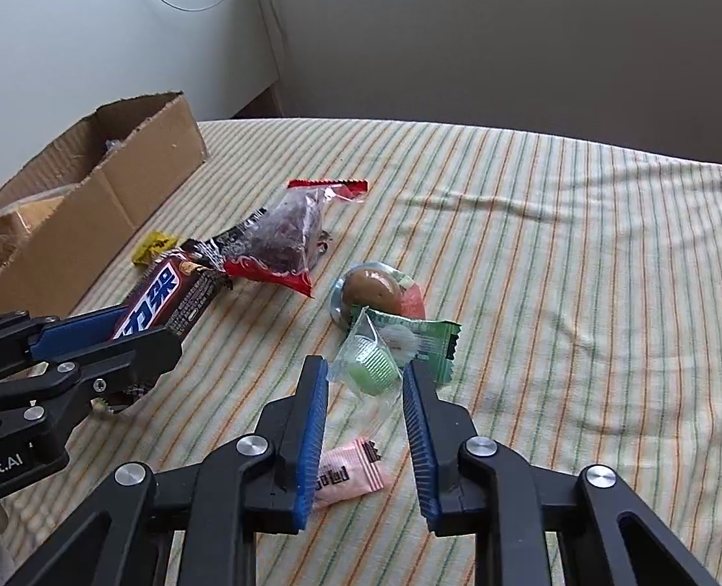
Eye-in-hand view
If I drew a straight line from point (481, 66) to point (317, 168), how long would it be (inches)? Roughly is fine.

Going straight from point (481, 66) to point (317, 168) covers 20 inches.

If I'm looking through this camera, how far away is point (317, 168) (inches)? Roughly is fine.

The z-distance from the camera to point (317, 168) is 11 inches.

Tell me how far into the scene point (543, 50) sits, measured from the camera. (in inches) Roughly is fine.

The estimated depth of point (543, 50) from the camera is 20 inches.

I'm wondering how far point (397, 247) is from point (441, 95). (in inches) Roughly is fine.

The segment joining point (441, 95) and point (397, 247) has a length of 23 inches.

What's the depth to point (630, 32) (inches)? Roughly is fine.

Point (630, 32) has a depth from the camera of 17 inches.

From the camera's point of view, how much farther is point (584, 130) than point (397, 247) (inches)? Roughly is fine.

The offset in depth of point (584, 130) relative to point (397, 247) is 15 inches.

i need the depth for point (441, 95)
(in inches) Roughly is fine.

As far as I can tell, point (441, 95) is 26 inches from the camera.

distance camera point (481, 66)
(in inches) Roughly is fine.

Along the camera's viewing axis, point (481, 66) is 23 inches out.

